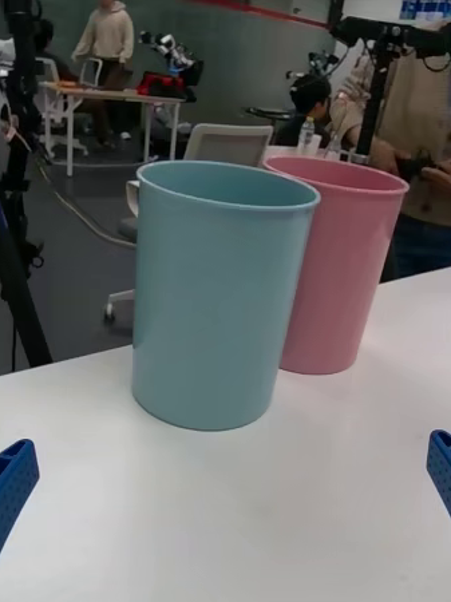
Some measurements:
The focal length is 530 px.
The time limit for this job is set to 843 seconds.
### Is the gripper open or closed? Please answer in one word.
Open

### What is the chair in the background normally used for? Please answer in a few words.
Sitting on

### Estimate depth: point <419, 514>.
41.0 cm

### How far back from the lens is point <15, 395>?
47.3 cm

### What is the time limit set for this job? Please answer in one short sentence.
The time limit is 843 seconds.

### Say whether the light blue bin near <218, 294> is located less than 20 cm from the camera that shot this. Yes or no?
No

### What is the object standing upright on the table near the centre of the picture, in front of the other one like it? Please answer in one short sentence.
It is a light blue bin.

